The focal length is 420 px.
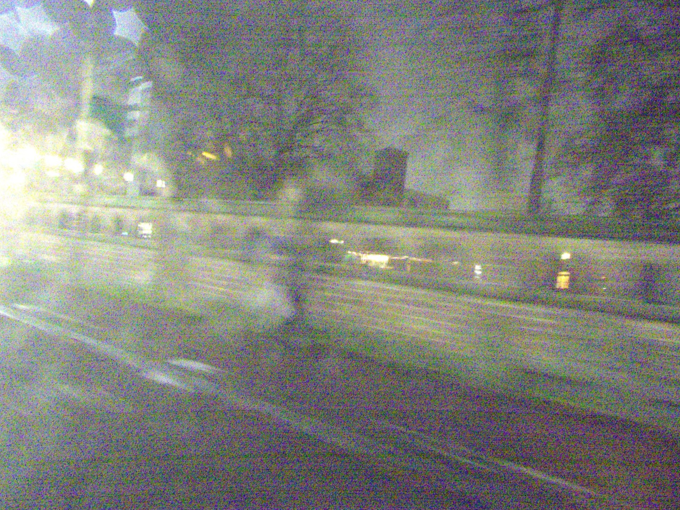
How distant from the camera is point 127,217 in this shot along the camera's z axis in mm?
9900

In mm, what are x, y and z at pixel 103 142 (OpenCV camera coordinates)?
(-5747, -2633, 10111)

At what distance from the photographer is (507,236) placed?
560cm

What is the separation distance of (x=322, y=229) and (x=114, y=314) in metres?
4.30

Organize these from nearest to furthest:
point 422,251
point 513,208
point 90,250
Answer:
point 513,208 < point 422,251 < point 90,250

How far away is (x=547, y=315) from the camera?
5.37 m

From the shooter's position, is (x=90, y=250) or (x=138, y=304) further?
(x=90, y=250)

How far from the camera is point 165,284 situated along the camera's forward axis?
8.96 m

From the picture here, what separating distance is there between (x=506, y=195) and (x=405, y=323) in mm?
2214

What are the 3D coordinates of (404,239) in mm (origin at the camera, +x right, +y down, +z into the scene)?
(985, -218, 6416)

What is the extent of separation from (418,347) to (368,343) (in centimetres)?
79

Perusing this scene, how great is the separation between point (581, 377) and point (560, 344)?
0.43m

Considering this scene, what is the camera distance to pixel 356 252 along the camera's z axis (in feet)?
22.3

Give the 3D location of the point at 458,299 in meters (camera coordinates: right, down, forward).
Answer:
(1.64, 0.60, 5.87)

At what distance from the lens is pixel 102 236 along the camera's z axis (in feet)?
34.7

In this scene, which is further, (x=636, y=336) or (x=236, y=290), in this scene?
(x=236, y=290)

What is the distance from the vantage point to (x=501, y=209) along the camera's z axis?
18.7ft

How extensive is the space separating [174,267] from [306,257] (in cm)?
403

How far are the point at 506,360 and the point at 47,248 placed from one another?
1228 centimetres

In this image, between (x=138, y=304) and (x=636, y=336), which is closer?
(x=636, y=336)

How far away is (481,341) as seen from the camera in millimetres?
5616

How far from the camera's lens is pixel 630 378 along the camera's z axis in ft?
15.9

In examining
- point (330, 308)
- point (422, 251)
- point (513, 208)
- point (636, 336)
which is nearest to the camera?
point (636, 336)
